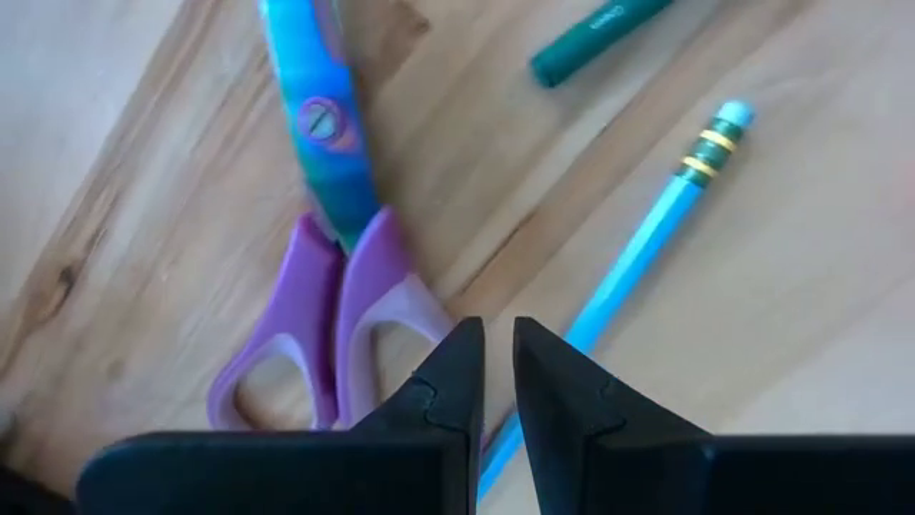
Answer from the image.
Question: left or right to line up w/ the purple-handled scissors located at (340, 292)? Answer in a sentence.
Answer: To line up with the purple-handled scissors located at (340, 292), the gripper must shift left.

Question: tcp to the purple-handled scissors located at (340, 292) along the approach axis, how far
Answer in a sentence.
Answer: Depth-wise, along the approach, the purple-handled scissors located at (340, 292) lies in front of the fingers by 2.5 cm.

